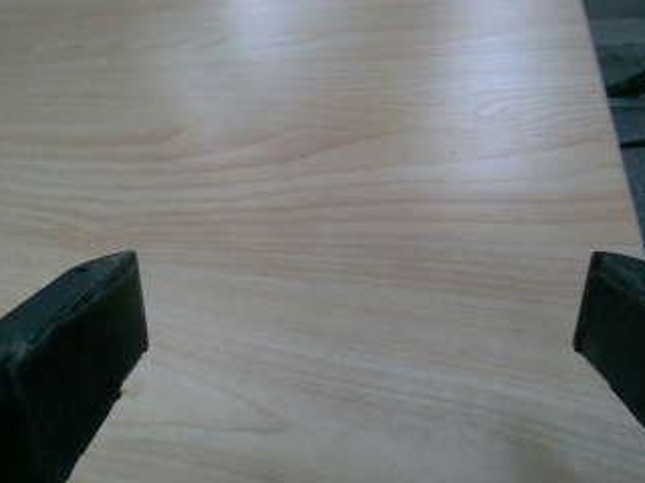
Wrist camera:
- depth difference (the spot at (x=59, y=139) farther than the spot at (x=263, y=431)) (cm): 11.9
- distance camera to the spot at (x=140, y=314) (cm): 8.7
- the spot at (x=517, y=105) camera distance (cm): 19.8
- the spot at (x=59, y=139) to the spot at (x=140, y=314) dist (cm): 20.2
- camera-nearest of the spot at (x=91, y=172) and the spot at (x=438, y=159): spot at (x=438, y=159)
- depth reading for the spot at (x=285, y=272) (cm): 15.8
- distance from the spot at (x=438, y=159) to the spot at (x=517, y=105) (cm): 5.1
